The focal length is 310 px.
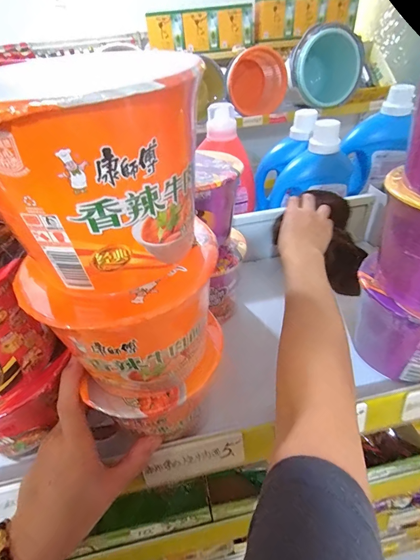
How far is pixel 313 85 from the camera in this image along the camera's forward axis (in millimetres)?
1626

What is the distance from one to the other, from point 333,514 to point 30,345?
23.7cm

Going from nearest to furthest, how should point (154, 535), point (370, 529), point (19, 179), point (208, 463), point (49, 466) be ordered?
point (19, 179) < point (370, 529) < point (49, 466) < point (208, 463) < point (154, 535)

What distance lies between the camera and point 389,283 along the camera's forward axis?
0.312 m

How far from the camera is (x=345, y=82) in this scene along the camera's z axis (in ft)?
5.084

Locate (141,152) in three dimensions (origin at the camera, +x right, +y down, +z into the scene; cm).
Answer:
(-2.9, -5.5, 13.3)

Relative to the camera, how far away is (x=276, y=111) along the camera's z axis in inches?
60.67

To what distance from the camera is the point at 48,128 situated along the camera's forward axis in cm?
11.1

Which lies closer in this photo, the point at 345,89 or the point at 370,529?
the point at 370,529

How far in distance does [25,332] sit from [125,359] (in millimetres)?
99

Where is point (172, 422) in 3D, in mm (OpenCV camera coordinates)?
(-33, 125, 271)

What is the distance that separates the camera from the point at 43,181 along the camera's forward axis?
0.420 ft

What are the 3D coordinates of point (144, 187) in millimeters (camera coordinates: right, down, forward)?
(-30, -43, 145)

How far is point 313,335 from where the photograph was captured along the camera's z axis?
0.885ft

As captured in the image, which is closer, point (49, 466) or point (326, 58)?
point (49, 466)

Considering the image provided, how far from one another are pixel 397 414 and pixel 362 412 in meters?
0.043

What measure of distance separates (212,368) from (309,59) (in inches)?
70.30

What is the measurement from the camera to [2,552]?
0.748ft

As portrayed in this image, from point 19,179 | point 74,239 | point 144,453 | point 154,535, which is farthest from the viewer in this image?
point 154,535

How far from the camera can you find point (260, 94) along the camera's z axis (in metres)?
1.700

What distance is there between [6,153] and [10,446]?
27.6 cm

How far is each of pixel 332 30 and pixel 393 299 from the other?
1.590 metres

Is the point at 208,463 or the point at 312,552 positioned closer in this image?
the point at 312,552
